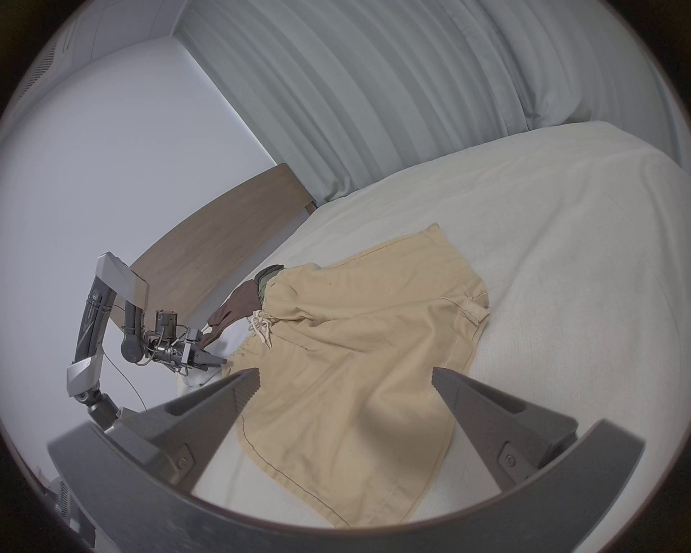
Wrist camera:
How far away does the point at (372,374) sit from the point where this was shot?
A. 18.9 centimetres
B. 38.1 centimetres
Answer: A
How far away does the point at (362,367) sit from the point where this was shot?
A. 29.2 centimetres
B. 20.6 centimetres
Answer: B
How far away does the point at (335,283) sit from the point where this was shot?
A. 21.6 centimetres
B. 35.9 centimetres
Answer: B
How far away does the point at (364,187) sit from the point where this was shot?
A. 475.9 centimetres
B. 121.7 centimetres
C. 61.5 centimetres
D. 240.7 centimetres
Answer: B
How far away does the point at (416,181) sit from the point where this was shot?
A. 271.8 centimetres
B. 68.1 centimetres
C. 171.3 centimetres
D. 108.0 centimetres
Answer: B
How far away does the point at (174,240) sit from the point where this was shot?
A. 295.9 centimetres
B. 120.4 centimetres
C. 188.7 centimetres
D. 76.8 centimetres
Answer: D
